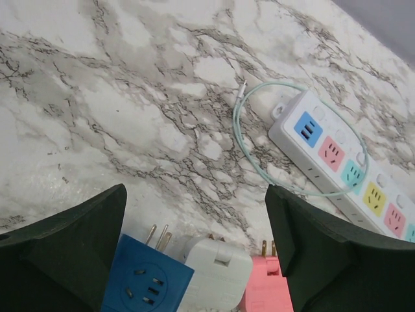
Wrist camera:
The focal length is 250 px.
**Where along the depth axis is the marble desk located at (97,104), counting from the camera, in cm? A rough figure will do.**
Approx. 24 cm

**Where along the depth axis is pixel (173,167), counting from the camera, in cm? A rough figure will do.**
Approx. 26 cm

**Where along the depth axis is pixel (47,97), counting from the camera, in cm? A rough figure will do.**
Approx. 23 cm

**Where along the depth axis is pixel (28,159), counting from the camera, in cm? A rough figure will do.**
Approx. 21 cm

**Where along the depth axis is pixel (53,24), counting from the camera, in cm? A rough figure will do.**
Approx. 24 cm

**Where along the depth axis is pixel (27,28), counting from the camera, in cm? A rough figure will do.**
Approx. 23 cm

